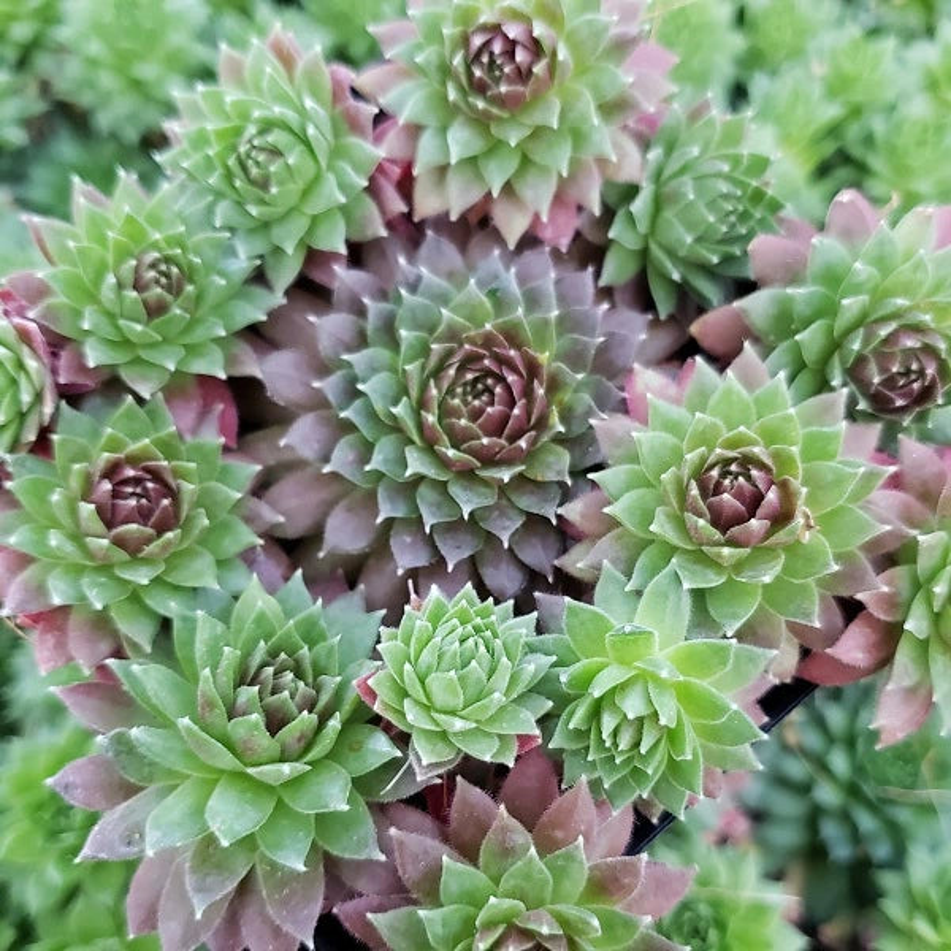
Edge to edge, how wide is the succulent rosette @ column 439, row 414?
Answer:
Approx. 80 mm.
